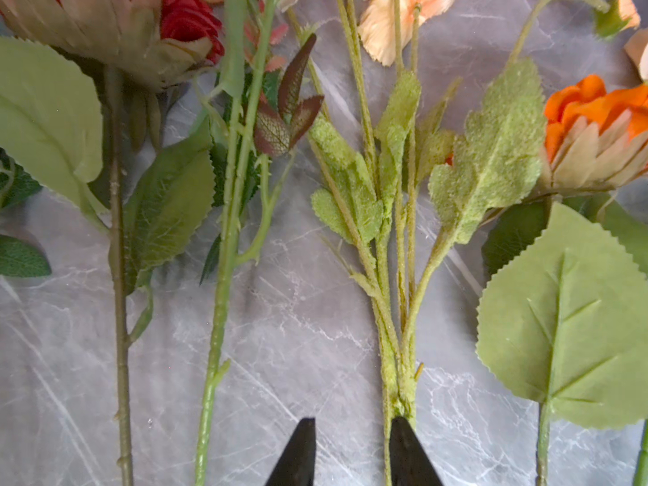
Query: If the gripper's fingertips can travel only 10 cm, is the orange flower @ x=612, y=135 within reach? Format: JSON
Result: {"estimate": false}
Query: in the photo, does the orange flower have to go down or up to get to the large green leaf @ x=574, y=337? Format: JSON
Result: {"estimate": "down"}
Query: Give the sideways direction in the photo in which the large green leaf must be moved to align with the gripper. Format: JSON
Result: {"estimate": "left"}
